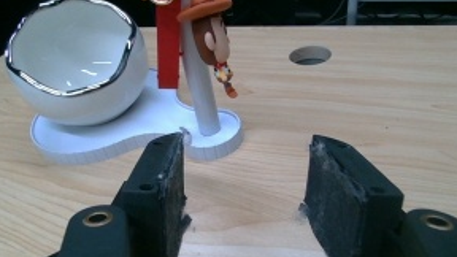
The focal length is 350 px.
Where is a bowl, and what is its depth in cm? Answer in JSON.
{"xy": [75, 56], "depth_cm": 38.5}
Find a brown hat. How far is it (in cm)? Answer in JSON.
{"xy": [208, 3], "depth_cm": 21.1}
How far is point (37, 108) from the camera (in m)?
0.323
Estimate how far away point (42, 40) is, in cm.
35.4
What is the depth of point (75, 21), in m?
0.362
